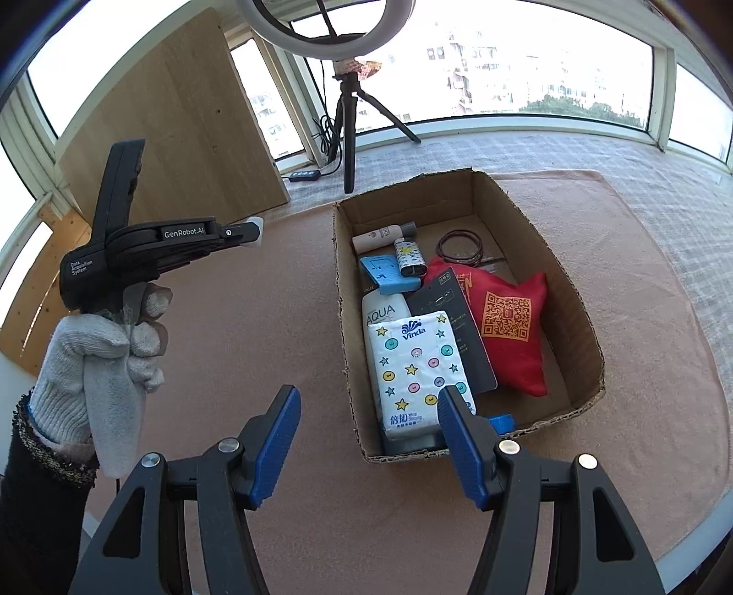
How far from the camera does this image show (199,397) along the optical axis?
0.931 ft

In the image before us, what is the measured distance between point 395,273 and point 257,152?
0.34 m

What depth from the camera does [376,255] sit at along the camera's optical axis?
1.028 ft

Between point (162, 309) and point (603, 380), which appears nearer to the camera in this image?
point (603, 380)

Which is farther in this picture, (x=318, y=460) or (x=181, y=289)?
(x=181, y=289)

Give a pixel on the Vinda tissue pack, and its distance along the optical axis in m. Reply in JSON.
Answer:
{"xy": [415, 366], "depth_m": 0.167}

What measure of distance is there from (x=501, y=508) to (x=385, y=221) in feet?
1.01

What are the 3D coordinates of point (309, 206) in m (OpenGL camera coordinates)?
(-0.093, 0.180, -0.426)

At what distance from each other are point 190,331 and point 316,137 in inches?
15.76

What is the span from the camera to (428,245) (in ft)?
0.99

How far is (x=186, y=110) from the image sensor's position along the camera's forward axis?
0.30 m

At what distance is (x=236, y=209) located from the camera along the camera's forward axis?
0.46 m

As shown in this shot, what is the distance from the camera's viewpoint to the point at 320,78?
378 mm

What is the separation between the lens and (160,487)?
0.167ft

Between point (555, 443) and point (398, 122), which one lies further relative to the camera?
point (398, 122)

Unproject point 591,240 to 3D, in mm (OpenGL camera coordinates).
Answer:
(272, 95, -255)

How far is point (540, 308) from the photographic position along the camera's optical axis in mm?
183

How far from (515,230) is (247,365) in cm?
31.0
